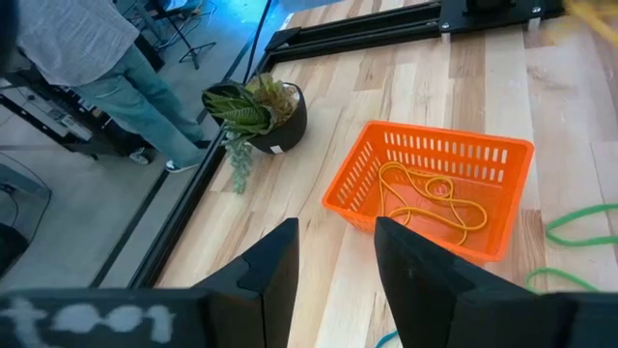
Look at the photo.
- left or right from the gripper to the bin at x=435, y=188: right
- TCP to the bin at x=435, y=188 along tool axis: 20.3cm
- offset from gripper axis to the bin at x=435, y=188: right 11.8cm, then down 6.6cm
